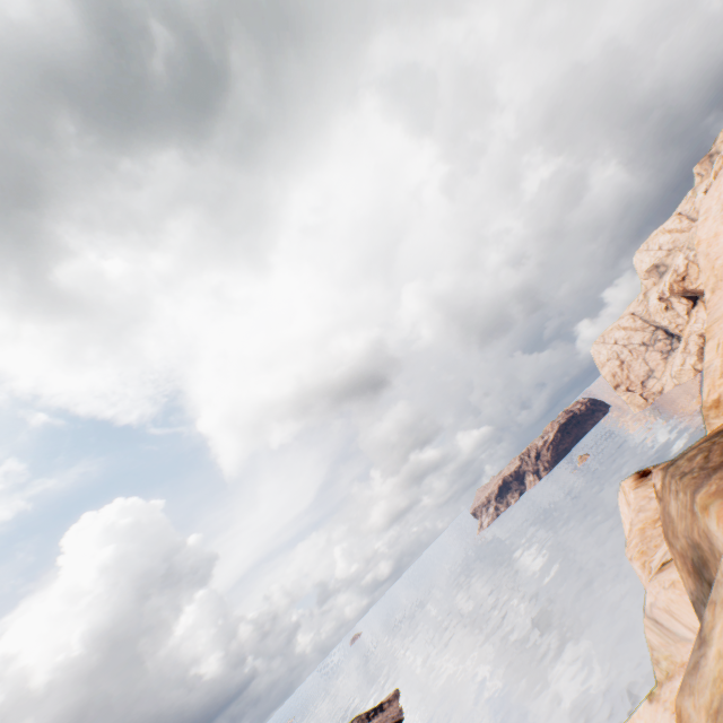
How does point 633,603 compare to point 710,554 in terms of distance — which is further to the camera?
point 633,603

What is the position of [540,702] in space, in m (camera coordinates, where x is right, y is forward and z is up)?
(24.87, 50.22, -47.32)

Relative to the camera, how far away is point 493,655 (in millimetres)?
72875

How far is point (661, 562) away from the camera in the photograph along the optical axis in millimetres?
13227

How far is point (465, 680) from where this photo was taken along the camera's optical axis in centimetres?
7400

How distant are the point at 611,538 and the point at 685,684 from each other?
8500 cm

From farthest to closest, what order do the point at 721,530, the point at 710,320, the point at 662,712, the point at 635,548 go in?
1. the point at 635,548
2. the point at 710,320
3. the point at 662,712
4. the point at 721,530

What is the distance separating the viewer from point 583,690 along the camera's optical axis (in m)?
45.3

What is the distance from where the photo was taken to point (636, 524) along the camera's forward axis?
63.0 feet

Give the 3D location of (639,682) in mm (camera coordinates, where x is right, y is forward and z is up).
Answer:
(30355, 39406, -35035)

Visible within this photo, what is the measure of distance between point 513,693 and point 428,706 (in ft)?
107

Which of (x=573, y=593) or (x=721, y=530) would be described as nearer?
(x=721, y=530)

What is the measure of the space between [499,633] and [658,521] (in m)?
81.2

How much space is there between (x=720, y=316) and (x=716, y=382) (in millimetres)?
2558

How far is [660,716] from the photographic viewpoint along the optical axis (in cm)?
1059

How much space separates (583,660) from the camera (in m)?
49.8

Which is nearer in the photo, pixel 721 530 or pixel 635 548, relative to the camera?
pixel 721 530

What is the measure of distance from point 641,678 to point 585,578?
30.1 metres

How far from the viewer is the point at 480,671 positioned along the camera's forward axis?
71.9 meters

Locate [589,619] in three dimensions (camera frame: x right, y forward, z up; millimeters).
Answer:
(35381, 56188, -40121)

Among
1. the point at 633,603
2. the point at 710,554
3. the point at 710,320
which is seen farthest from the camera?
the point at 633,603

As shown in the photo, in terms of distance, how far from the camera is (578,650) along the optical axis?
52344 millimetres

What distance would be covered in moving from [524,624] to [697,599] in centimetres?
8519
